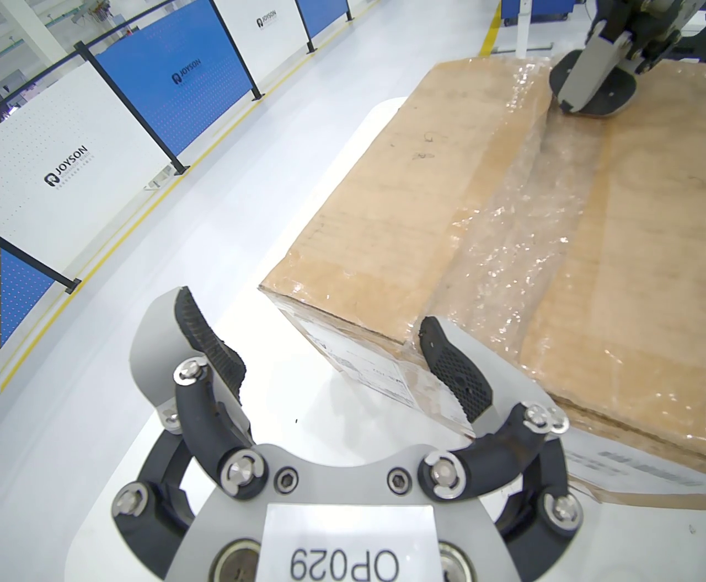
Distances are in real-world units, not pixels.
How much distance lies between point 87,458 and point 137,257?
137.5 cm

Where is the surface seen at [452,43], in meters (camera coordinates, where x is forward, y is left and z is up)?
(2.362, -1.053, 2.439)

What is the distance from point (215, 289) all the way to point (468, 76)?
1.47m

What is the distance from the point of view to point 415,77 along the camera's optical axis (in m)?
2.16

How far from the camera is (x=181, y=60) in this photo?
7.465 feet

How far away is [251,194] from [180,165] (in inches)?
49.84

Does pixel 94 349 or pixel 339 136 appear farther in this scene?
pixel 339 136

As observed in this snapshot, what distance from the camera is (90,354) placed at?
1448 millimetres

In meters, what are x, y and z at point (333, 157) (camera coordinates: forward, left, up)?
(1.835, 0.065, 0.982)

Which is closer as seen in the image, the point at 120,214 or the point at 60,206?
the point at 60,206

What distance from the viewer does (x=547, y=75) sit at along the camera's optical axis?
0.671 ft

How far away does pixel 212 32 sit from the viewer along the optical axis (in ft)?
7.91

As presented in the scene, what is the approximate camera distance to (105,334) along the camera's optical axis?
4.940 feet

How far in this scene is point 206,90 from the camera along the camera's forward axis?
2555 mm

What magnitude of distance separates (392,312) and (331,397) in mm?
180

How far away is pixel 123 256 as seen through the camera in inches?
77.92

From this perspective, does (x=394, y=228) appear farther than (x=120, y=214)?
No

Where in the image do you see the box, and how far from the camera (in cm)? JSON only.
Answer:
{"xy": [413, 193], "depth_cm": 15.2}
